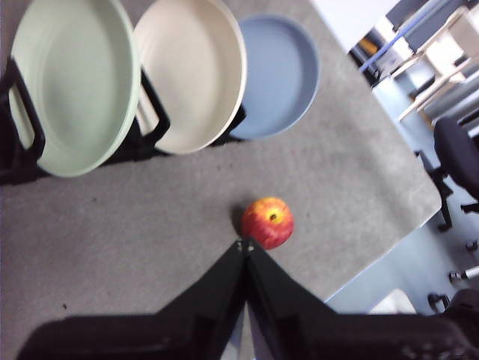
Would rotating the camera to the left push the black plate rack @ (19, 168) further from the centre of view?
no
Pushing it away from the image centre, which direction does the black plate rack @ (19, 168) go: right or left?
left
